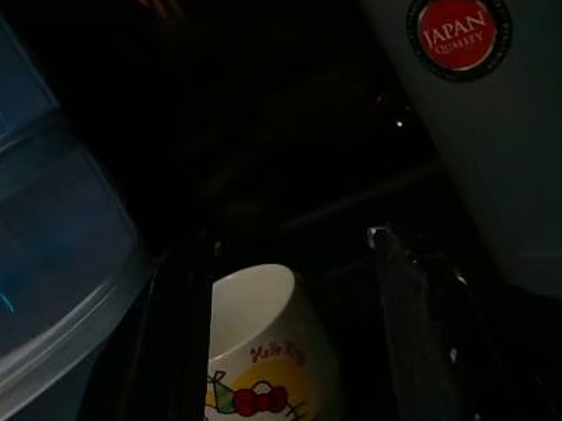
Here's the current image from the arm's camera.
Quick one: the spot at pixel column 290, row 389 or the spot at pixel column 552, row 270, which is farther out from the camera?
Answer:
spot at pixel column 552, row 270
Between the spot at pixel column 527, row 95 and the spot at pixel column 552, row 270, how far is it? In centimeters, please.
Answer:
11.8
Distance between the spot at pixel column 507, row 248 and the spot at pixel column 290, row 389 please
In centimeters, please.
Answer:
16.0
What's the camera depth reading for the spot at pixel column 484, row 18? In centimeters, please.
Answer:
26.6
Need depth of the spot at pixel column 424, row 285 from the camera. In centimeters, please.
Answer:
8.4
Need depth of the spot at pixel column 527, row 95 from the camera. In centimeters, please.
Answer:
28.6
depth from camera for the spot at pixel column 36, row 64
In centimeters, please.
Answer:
44.4
